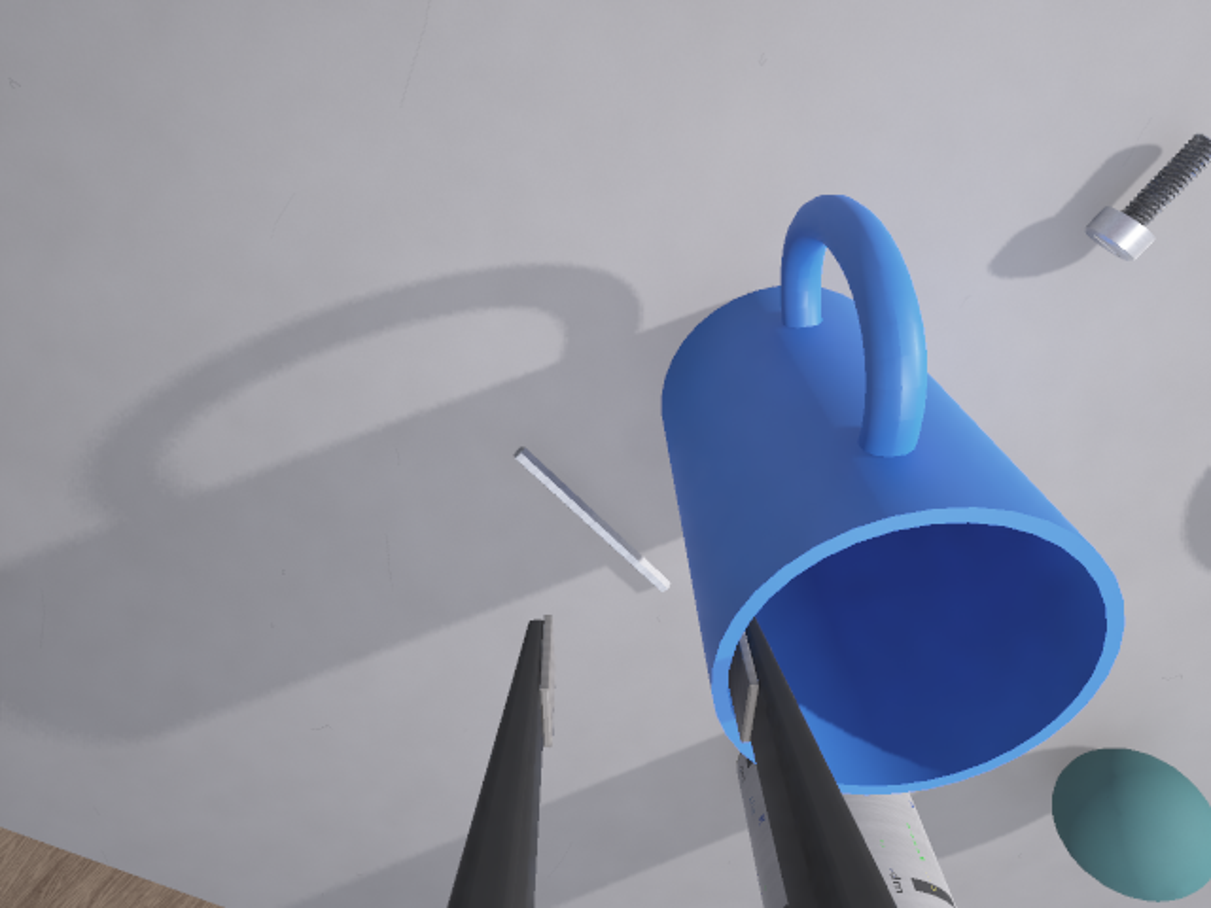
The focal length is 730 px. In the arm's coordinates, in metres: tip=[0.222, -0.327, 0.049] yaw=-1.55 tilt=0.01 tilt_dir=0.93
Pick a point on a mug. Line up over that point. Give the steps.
Mug: at (803, 485)
Spot straight below the gripper: (621, 407)
Gap right in the picture ~ 0.029 m
Gap up in the picture ~ 0.033 m, after correcting for the viewing angle (in raw pixels, the point is below the landing spot)
Picture right, in the arm's axes = (cos(yaw), sin(yaw)) = (cos(-1.55), sin(-1.55)) = (0.021, -1.000)
Picture up, in the arm's axes = (-sin(yaw), cos(yaw)) = (1.000, 0.021)
Move = gap right * picture right + gap up * picture up = 0.029 * (0.021, -1.000) + 0.033 * (1.000, 0.021) = (0.034, -0.028) m
New position = tip + move = (0.222, -0.327) + (0.034, -0.028) = (0.256, -0.355) m
Distance to move = sqrt(0.034**2 + (-0.028)**2) = 0.044 m
Lined up before the move (within 0.02 m)? 0.044 >= 0.02, so no
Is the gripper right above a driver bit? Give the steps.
Driver bit: at (591, 517)
Spot straight below the gripper: (621, 407)
Gap right in the picture ~ -0.010 m
Gap up in the picture ~ -0.040 m
Picture right, in the arm's axes = (cos(yaw), sin(yaw)) = (cos(-1.55), sin(-1.55)) = (0.021, -1.000)
Picture up, in the arm's axes = (-sin(yaw), cos(yaw)) = (1.000, 0.021)
Move = gap right * picture right + gap up * picture up = -0.010 * (0.021, -1.000) + (-0.040) * (1.000, 0.021) = (-0.040, 0.009) m
New position = tip + move = (0.222, -0.327) + (-0.040, 0.009) = (0.182, -0.318) m
Distance to move = sqrt((-0.040)**2 + 0.009**2) = 0.041 m
Lined up (within 0.02 m)? 0.041 >= 0.02, so no
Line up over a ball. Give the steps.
Ball: at (1134, 823)
Spot straight below the gripper: (621, 407)
Gap right in the picture ~ 0.198 m
Gap up in the picture ~ -0.161 m
Picture right, in the arm's axes = (cos(yaw), sin(yaw)) = (cos(-1.55), sin(-1.55)) = (0.021, -1.000)
Picture up, in the arm's axes = (-sin(yaw), cos(yaw)) = (1.000, 0.021)
Move = gap right * picture right + gap up * picture up = 0.198 * (0.021, -1.000) + (-0.161) * (1.000, 0.021) = (-0.157, -0.201) m
New position = tip + move = (0.222, -0.327) + (-0.157, -0.201) = (0.065, -0.528) m
Distance to move = sqrt((-0.157)**2 + (-0.201)**2) = 0.255 m
Lined up before the move (within 0.02 m)? 0.255 >= 0.02, so no
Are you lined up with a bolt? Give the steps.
Bolt: at (1145, 205)
Spot straight below the gripper: (621, 407)
Gap right in the picture ~ 0.136 m
Gap up in the picture ~ 0.063 m
Picture right, in the arm's axes = (cos(yaw), sin(yaw)) = (cos(-1.55), sin(-1.55)) = (0.021, -1.000)
Picture up, in the arm's axes = (-sin(yaw), cos(yaw)) = (1.000, 0.021)
Move = gap right * picture right + gap up * picture up = 0.136 * (0.021, -1.000) + 0.063 * (1.000, 0.021) = (0.066, -0.135) m
New position = tip + move = (0.222, -0.327) + (0.066, -0.135) = (0.288, -0.462) m
Distance to move = sqrt(0.066**2 + (-0.135)**2) = 0.150 m
Lined up (within 0.02 m)? 0.150 >= 0.02, so no
